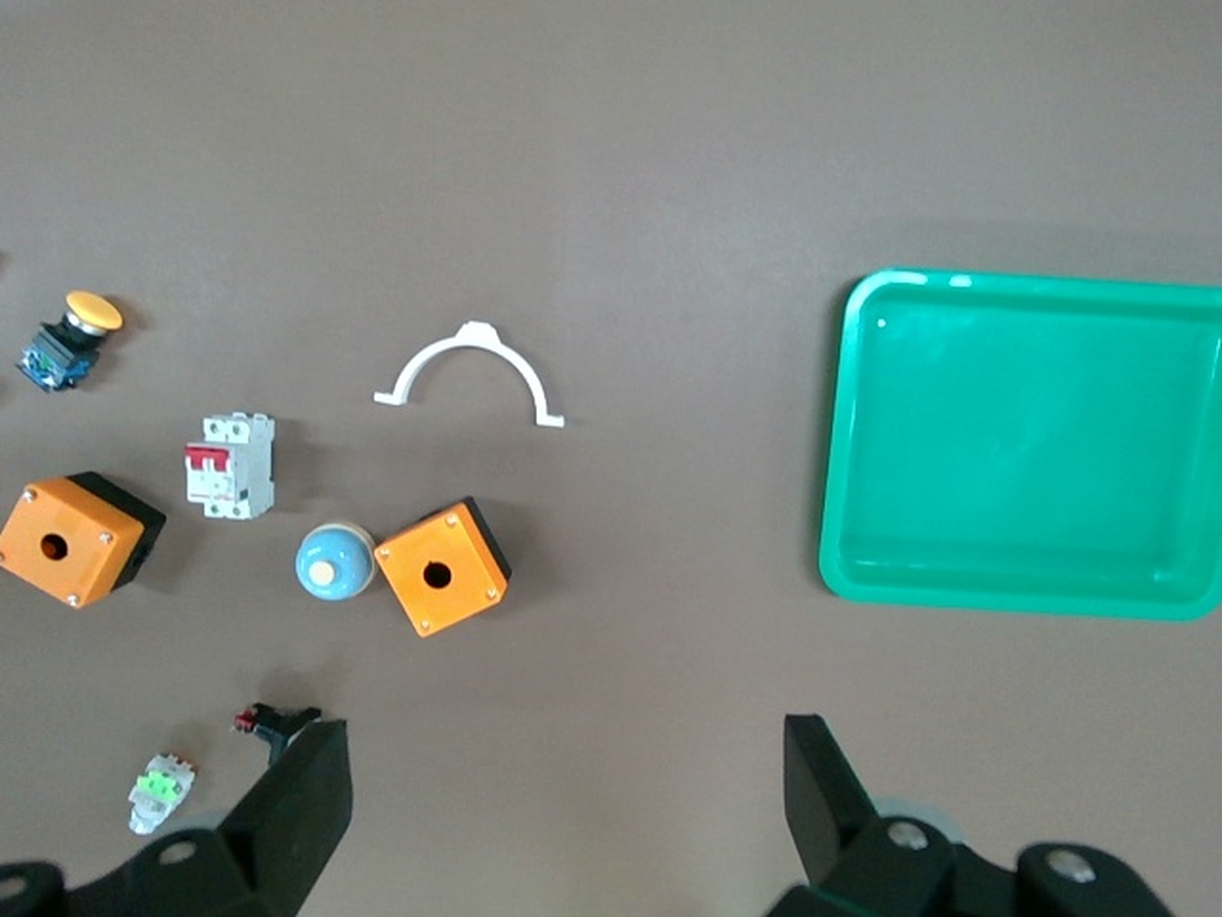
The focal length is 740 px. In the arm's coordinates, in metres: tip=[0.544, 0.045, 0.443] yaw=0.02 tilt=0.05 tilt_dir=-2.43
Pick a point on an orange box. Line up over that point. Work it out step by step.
Orange box: at (447, 572)
Going straight down, the gripper lands at: (617, 454)
Offset right in the picture: about -0.130 m
Offset up in the picture: about -0.082 m
Picture right, in the arm's axes = (cos(yaw), sin(yaw)) = (cos(0.02), sin(0.02)) = (1.000, 0.020)
Picture up, in the arm's axes = (-sin(yaw), cos(yaw)) = (-0.020, 1.000)
Move = offset right * picture right + offset up * picture up = -0.130 * (1.000, 0.020) + (-0.082) * (-0.020, 1.000) = (-0.128, -0.085) m
Target = tip + move = (0.544, 0.045) + (-0.128, -0.085) = (0.416, -0.040) m
Distance to move = sqrt((-0.128)^2 + (-0.085)^2) = 0.154 m
Lined up before the move (within 0.02 m)? 0.154 >= 0.02, so no
